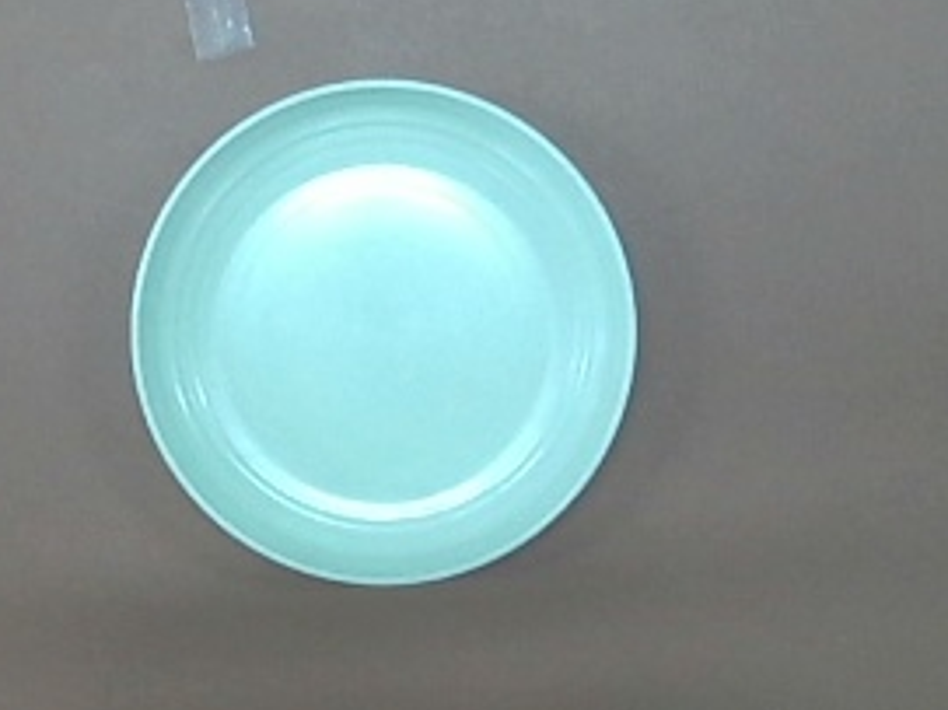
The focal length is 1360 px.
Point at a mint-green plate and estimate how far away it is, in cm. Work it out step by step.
Pixel: (383, 302)
Edges: (134, 332), (634, 332)
Size in pixels = 634 - 134 = 500 px
True size ≈ 19.6 cm
Distance = focal length * true size / size in pixels = 1360 * 19.6 / 500 = 53.3 cm
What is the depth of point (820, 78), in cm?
52.9
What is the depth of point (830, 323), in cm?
53.7
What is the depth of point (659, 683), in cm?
55.6
